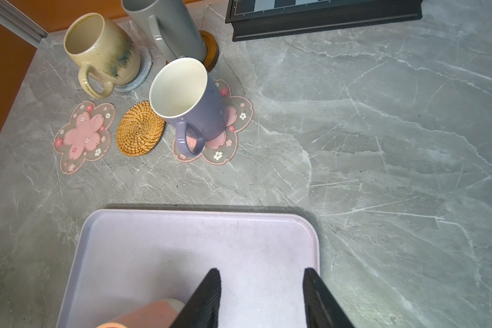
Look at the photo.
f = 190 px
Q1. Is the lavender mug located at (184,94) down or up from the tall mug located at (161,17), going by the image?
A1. down

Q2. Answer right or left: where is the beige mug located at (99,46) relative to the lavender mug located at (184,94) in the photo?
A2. left

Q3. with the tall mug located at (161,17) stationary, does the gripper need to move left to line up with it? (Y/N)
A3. Y

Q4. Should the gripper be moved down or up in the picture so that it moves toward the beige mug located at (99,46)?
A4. up

